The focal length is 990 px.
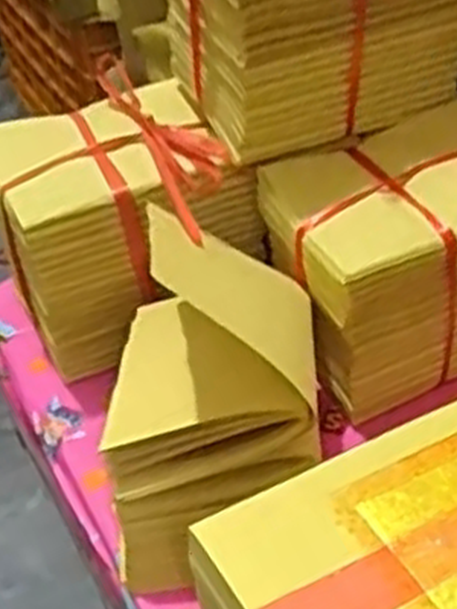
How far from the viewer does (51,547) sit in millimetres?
1479

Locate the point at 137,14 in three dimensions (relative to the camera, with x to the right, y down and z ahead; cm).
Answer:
(-14.0, -46.0, 170.6)

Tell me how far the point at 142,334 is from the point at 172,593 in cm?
16.5

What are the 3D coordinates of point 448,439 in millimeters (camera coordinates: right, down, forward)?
(116, 71, 514)

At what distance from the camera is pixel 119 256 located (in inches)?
26.25

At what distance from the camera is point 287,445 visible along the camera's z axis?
1.726 feet

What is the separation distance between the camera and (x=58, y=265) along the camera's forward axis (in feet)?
2.154

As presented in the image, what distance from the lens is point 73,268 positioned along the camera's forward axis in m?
0.662

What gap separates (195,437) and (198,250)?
11.3 cm

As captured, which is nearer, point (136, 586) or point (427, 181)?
point (136, 586)

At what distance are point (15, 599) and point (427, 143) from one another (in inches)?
40.20

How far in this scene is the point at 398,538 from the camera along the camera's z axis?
467 mm

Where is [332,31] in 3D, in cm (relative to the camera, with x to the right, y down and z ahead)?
(6.4, -16.2, 62.0)

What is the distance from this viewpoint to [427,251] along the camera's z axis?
596mm

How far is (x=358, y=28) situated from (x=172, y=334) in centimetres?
21.7

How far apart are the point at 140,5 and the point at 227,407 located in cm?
128.6

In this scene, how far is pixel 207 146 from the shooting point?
0.669 metres

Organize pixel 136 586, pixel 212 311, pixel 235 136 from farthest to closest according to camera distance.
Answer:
pixel 235 136 → pixel 136 586 → pixel 212 311

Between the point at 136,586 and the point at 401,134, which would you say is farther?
the point at 401,134

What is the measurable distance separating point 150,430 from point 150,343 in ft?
0.331

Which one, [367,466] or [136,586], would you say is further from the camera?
[136,586]

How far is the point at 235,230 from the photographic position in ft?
2.280

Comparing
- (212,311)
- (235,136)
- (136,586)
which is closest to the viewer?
(212,311)
